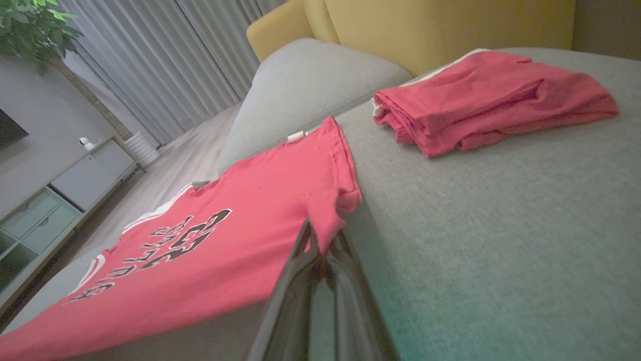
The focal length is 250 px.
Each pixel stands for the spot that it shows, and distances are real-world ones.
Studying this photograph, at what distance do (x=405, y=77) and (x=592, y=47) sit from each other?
1.216ft

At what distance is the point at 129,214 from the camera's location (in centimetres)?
188.1

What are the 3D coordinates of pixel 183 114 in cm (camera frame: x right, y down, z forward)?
(-193.8, -121.2, 344.5)

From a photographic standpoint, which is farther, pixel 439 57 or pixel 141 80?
pixel 141 80

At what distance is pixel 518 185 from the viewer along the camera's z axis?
16.6 cm

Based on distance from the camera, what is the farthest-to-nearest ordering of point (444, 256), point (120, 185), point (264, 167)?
point (120, 185) > point (264, 167) > point (444, 256)

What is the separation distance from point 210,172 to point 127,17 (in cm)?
261.8

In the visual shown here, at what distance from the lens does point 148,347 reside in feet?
0.66

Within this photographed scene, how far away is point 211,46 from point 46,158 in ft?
6.94

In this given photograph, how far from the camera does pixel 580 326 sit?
10.5 cm

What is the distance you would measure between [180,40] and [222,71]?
0.57 m

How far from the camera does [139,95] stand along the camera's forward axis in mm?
3232

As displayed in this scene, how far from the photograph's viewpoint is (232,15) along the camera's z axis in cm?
288.4

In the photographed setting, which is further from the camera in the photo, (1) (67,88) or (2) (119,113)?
(2) (119,113)

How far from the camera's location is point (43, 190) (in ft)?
5.64

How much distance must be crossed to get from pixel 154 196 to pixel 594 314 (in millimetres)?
2294

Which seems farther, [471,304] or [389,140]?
[389,140]

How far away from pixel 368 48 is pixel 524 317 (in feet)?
3.15

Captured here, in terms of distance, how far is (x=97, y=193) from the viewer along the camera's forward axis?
83.63 inches

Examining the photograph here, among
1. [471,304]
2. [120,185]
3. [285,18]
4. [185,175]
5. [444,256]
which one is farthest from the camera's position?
[120,185]

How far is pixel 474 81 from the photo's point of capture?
0.21m

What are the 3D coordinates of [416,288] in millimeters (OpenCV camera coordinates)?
(58, 53, 148)

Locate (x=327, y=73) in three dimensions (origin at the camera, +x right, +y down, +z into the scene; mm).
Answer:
(18, -363, 702)
